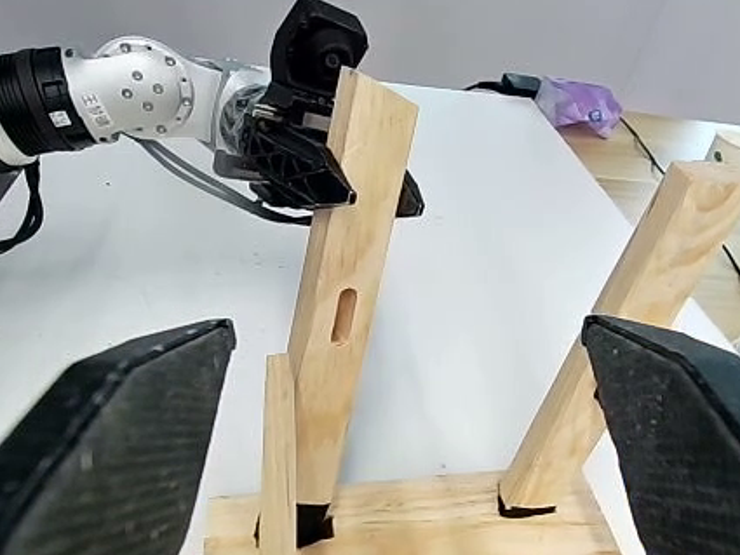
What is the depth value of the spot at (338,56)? 11.6 inches
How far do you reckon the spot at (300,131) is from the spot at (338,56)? 1.8 inches
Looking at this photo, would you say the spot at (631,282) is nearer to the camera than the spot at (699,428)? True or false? false
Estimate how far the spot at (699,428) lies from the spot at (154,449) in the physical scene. 2.8 inches
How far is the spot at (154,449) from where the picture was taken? 2.9 inches
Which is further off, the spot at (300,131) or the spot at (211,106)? the spot at (211,106)
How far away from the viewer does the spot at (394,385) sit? 16.5 inches
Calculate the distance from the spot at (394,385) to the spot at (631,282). 9.3 inches
